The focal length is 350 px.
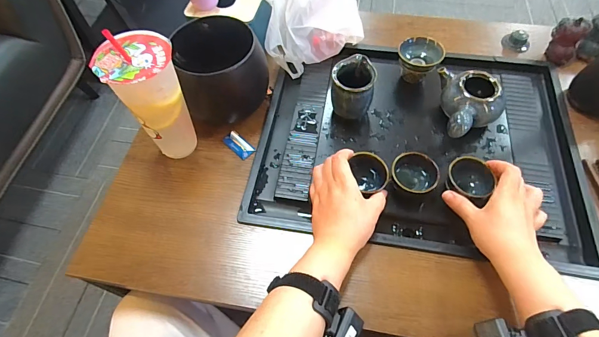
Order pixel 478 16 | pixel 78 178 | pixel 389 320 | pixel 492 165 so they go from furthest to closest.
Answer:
pixel 478 16 > pixel 78 178 > pixel 492 165 > pixel 389 320

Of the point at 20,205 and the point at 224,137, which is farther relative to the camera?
the point at 20,205

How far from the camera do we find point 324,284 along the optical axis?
14.53 inches

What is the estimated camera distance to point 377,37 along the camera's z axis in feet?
2.248

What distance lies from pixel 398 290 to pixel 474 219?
0.129 meters

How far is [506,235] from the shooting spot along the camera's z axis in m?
0.402

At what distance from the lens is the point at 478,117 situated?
539 mm

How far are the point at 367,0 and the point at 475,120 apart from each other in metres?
1.414

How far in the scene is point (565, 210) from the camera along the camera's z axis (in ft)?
1.663

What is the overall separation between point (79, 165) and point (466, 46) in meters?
1.246

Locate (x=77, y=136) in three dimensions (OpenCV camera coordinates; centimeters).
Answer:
(-81.4, -11.7, 127.4)

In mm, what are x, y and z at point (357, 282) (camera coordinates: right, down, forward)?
(74, 145, 440)

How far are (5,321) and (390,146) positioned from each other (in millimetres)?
1164

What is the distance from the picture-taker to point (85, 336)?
0.952 metres

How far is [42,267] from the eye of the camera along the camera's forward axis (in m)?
1.061

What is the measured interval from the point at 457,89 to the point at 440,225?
0.217 metres

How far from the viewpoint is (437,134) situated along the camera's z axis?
1.877 ft

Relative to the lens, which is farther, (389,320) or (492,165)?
(492,165)

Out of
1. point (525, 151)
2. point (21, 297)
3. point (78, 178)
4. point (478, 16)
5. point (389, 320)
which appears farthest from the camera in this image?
point (478, 16)

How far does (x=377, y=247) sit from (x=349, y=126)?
214 mm

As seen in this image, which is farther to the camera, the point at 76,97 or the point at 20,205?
the point at 76,97

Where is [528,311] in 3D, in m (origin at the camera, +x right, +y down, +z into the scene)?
(0.232, 0.145, 0.352)

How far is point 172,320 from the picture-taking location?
0.497 metres
